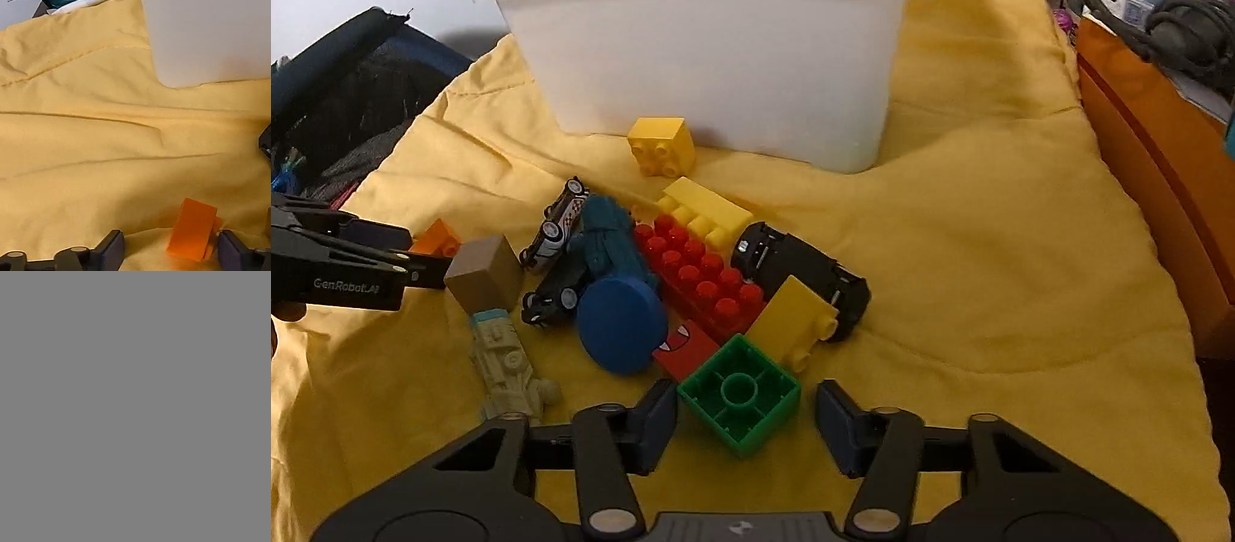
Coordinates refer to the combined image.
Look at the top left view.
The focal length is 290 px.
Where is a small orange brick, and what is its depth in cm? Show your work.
Pixel: (191, 230)
Opposite edges: (183, 260), (204, 203)
Span in the image = √((204 - 183)² + (260 - 203)²) = 61 px
Actual span ≈ 3.3 cm
Depth = focal length × actual span / span in the image = 290 × 3.3 / 61 = 15.7 cm
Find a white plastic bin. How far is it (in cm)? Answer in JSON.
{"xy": [268, 0], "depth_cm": 16.9}
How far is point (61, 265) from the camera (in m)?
0.090
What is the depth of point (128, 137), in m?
0.211
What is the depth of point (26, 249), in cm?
16.4
